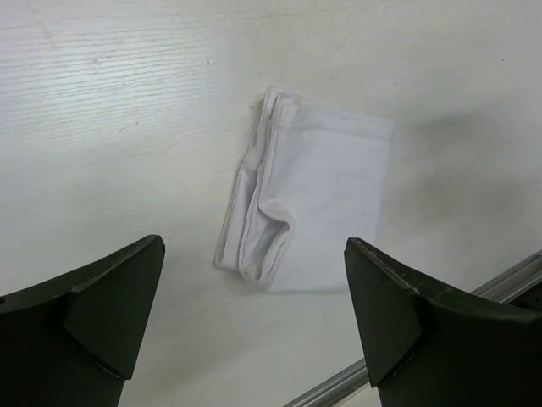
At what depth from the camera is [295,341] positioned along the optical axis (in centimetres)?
34.3

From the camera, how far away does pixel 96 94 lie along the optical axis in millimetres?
251

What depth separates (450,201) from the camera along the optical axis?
0.423 meters

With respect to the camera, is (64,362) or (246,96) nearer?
(64,362)

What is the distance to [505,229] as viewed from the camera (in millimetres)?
476

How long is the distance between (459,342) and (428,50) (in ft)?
1.360

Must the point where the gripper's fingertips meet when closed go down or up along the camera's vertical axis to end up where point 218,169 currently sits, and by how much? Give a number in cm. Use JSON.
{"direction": "up", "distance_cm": 5.0}

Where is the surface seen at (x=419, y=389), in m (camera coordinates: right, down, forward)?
(0.038, 0.044, 0.080)

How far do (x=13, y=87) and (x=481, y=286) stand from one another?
0.570m

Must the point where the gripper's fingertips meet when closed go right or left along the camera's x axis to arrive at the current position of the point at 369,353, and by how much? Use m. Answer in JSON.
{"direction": "right", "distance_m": 0.042}

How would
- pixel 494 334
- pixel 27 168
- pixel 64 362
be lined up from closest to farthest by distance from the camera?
pixel 494 334
pixel 64 362
pixel 27 168

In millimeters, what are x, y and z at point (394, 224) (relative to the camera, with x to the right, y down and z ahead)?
(151, 20, 386)

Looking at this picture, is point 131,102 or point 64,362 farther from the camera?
point 131,102

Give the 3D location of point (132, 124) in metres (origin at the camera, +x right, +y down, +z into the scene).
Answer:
(-0.105, -0.066, 0.263)

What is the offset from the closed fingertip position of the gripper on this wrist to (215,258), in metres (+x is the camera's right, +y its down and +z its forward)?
(-0.039, 0.030, 0.152)

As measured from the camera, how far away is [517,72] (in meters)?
0.456

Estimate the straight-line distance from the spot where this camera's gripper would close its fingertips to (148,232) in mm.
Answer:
156

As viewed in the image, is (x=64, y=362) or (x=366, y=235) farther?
(x=366, y=235)

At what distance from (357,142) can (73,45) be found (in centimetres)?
27.0

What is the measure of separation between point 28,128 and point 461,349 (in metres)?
0.282

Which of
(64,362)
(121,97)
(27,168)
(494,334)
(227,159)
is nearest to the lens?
(494,334)

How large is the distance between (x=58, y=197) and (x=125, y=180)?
0.162ft

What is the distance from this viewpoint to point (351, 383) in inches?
15.15

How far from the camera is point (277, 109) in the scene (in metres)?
0.313

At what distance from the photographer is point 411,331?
0.270 feet

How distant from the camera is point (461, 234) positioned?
0.437 m

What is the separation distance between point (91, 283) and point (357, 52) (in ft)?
1.131
